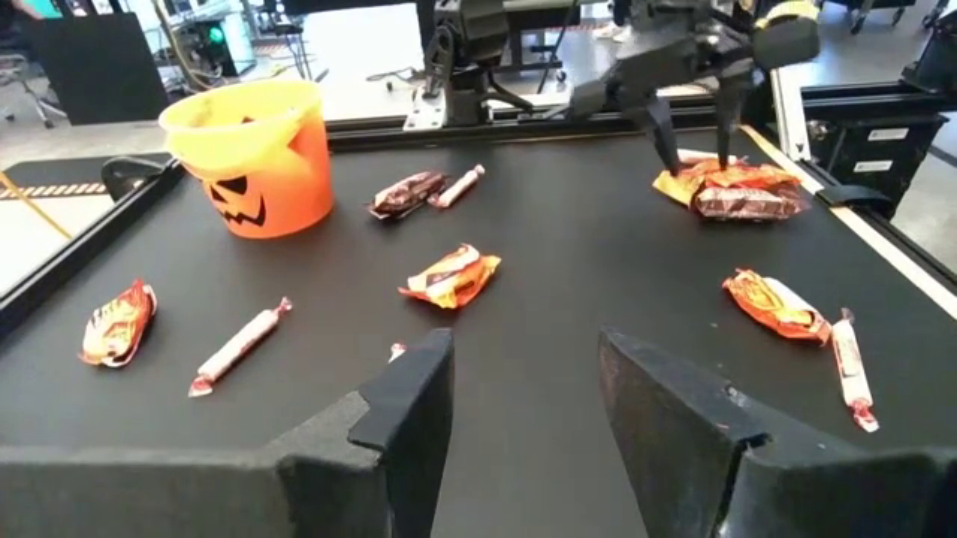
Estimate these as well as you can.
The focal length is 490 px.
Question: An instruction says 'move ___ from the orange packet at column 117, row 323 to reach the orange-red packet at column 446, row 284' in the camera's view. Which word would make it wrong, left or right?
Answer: left

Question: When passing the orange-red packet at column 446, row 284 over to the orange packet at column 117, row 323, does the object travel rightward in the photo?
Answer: no

